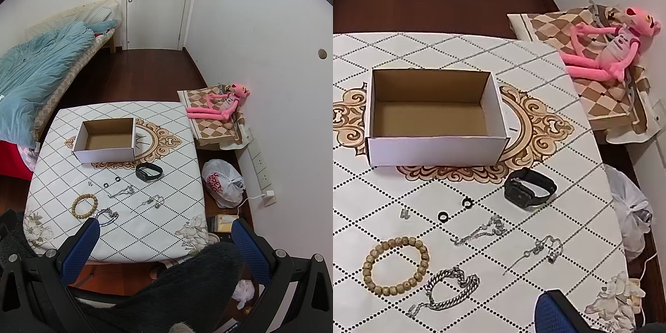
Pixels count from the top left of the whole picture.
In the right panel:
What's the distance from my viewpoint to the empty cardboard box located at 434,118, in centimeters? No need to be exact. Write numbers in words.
fifty-one centimetres
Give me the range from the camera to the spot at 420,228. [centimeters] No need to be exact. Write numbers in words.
forty-two centimetres
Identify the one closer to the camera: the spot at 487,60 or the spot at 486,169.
the spot at 486,169
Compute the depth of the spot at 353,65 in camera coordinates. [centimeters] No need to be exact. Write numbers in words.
fifty-three centimetres
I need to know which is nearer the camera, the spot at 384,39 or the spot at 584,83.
the spot at 384,39
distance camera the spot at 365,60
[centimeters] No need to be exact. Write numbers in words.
fifty-four centimetres
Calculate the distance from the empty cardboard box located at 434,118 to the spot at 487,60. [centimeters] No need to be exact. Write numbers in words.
eighteen centimetres
